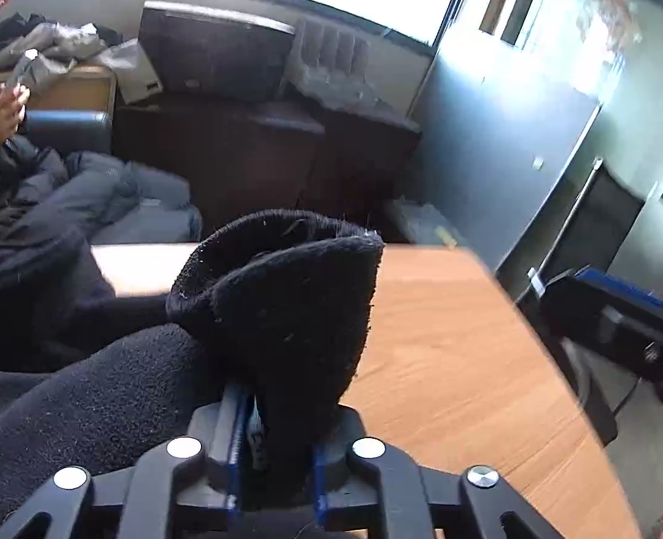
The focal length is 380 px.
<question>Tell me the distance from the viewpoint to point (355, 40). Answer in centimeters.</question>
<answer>148.4 centimeters</answer>
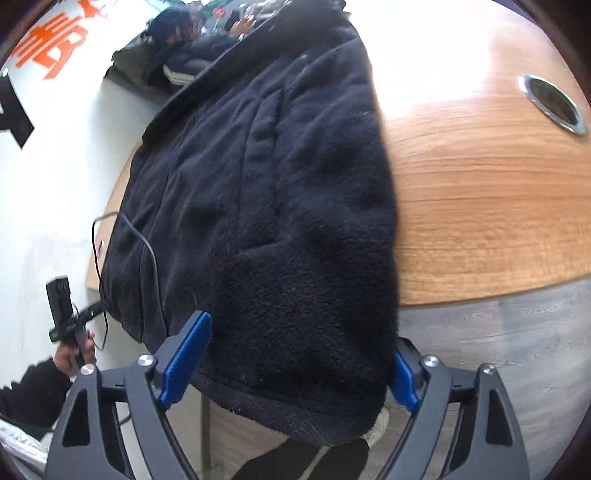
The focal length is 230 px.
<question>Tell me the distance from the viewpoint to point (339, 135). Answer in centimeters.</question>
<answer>12.3 centimeters</answer>
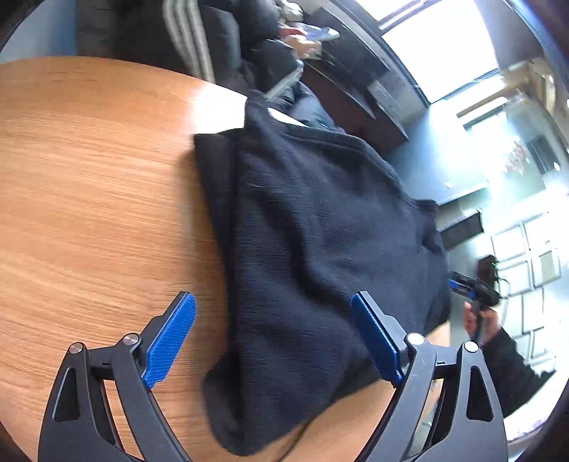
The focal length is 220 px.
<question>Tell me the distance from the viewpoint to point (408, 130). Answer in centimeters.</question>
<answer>173.4 centimeters</answer>
